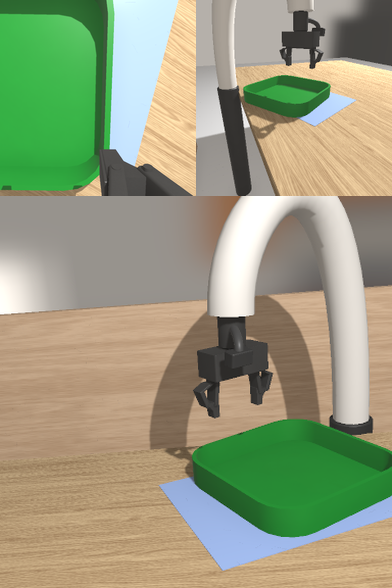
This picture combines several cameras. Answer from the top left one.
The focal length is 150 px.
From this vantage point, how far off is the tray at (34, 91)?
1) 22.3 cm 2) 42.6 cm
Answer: 1)
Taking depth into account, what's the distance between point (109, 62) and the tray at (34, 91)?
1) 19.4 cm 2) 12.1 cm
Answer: 2)
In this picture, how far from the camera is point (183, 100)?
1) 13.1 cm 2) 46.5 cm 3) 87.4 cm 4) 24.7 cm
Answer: 4)
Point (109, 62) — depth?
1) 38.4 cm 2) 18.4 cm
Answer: 2)
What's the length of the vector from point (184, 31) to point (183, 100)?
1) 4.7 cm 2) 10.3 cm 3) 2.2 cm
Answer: 2)
